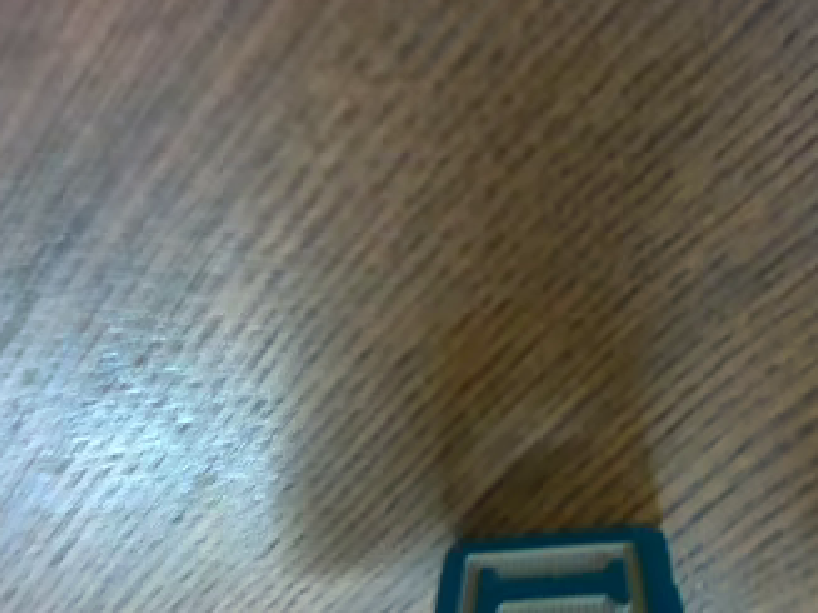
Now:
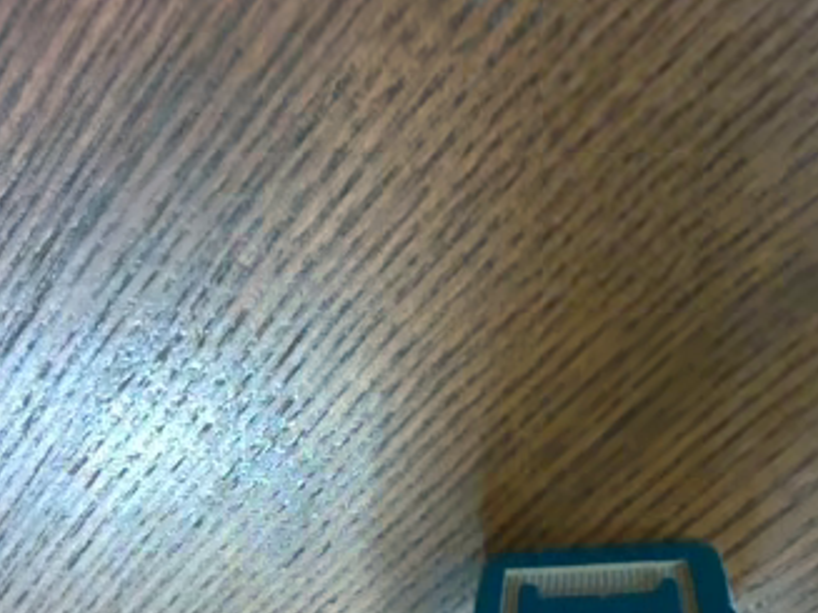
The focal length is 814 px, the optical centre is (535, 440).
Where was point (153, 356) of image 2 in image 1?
[135, 361]
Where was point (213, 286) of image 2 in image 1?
[189, 295]
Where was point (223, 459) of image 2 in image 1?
[201, 457]
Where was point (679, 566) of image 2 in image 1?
[627, 548]
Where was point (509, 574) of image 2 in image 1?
[470, 559]
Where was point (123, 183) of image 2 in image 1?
[104, 201]
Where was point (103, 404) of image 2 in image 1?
[88, 406]
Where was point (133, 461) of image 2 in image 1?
[116, 461]
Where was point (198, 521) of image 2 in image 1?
[178, 517]
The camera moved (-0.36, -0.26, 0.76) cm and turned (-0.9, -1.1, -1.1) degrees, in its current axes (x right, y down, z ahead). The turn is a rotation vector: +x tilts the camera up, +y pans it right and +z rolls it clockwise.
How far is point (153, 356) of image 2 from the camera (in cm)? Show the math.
Match in image 1: (135, 361)
Lens distortion: small
Corrected for the turn = (135, 361) rotated by (0.9, 1.1, 1.1) degrees = (155, 341)
Disparity in y = 341 − 356 = -15 px
Pixels from centre = 341 − 440 = -99 px
Depth = (focal length × move down − pixels from centre × move ahead) / disparity = (814 × (-0.26) − (-99) × 0.76) / (-15) = (-211.64 − (-75.24)) / (-15) = -136.4 / (-15) = 9.1 cm
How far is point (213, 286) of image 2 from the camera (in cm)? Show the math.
Match in image 1: (189, 295)
Lens distortion: small
Corrected for the turn = (189, 295) rotated by (0.9, 1.1, 1.1) degrees = (209, 277)
Disparity in y = 277 − 286 = -9 px, too small to triangulate
Depth by eye ≈ 9.0 cm
